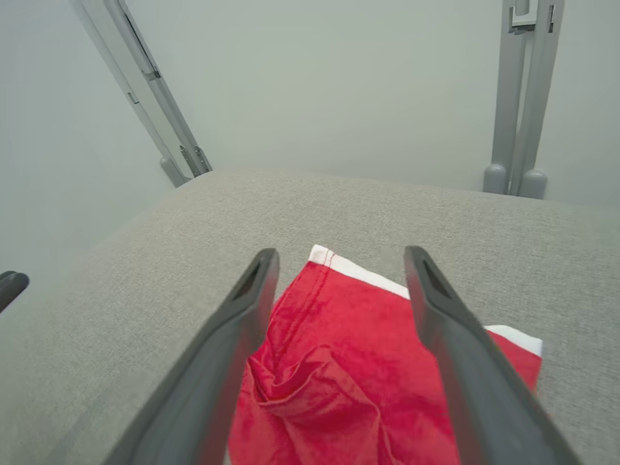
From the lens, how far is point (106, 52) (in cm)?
93.6

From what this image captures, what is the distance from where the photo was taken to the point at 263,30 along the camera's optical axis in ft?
2.36

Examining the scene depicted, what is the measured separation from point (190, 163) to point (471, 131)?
0.98 metres

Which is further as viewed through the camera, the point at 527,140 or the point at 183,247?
the point at 527,140

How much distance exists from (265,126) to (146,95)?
445 mm

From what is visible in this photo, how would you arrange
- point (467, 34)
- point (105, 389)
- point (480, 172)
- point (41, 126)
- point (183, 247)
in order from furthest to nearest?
point (41, 126) → point (480, 172) → point (467, 34) → point (183, 247) → point (105, 389)

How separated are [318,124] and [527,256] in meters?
0.64

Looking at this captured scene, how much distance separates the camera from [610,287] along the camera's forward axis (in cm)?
22.2

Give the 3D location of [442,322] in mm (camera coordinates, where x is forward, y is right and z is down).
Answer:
(76, 32, 22)

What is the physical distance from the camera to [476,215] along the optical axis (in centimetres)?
32.6

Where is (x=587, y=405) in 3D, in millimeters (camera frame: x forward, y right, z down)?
(172, 162, 102)

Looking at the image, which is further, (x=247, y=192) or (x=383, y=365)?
(x=247, y=192)

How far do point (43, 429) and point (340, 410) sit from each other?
0.30 m

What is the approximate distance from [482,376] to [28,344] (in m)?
0.49

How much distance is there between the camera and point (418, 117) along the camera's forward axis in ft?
2.08

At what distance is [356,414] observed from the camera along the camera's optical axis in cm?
15.9

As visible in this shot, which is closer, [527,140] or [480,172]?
[527,140]

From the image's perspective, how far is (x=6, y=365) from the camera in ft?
1.20

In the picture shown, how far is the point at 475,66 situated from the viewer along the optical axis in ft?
1.70

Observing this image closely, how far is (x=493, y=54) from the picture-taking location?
1.607 ft

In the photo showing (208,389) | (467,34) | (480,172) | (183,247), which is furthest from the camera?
(480,172)

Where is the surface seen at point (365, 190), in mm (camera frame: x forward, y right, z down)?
(427, 76, -56)

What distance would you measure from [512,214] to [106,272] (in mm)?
500
